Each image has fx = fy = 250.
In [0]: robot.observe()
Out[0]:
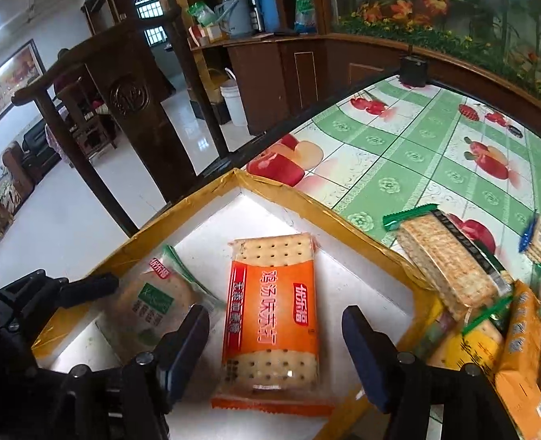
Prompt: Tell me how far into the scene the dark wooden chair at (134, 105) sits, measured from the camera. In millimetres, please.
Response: 458 mm.

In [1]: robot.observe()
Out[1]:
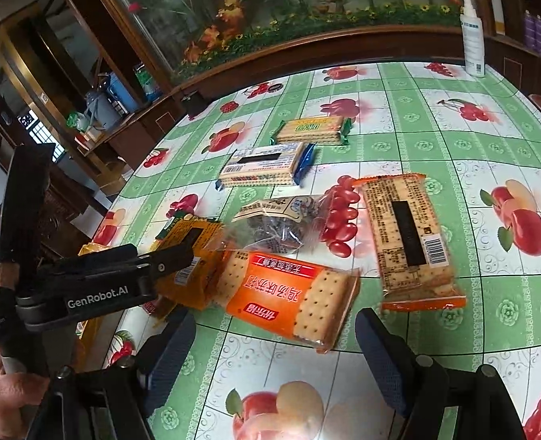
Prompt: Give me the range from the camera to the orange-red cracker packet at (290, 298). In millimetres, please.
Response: 164 mm.

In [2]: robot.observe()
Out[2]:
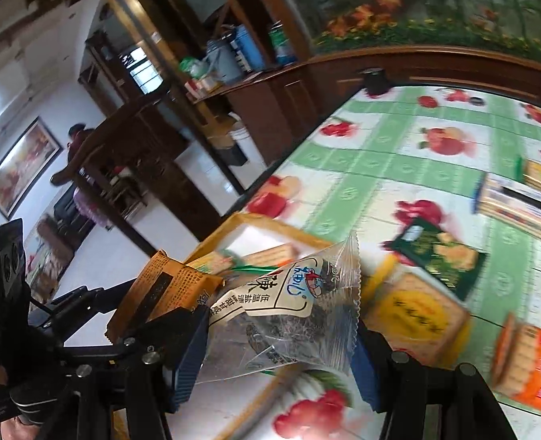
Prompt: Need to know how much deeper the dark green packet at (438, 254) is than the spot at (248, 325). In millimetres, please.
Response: 80 mm.

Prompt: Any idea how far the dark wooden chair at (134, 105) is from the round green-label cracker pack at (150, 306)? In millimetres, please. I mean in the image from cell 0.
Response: 500 mm.

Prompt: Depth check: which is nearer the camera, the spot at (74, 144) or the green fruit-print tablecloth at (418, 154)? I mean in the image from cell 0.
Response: The green fruit-print tablecloth at (418, 154).

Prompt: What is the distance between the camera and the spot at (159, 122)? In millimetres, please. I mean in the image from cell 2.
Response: 3157 mm.

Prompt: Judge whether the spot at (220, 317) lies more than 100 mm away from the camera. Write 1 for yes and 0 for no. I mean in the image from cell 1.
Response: 1

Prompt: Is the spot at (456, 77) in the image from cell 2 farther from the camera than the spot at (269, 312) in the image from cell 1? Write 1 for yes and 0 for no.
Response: 1

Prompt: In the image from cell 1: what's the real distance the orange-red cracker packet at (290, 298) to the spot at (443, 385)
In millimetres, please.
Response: 122 mm.

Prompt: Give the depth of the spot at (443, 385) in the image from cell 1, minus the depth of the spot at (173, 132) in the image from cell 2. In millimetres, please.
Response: -3333 mm.

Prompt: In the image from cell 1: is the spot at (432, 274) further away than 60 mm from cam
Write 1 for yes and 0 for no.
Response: 1

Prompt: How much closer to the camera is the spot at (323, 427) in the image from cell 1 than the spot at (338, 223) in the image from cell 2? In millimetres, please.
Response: 155 mm.

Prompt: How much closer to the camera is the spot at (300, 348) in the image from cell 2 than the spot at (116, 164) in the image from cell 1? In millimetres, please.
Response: 1735 mm.

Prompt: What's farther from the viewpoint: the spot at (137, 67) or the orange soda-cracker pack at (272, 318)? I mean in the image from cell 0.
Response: The spot at (137, 67).

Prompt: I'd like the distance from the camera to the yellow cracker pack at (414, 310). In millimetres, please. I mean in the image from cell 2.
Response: 152 mm.

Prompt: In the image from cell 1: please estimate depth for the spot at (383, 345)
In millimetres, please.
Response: 77 mm.

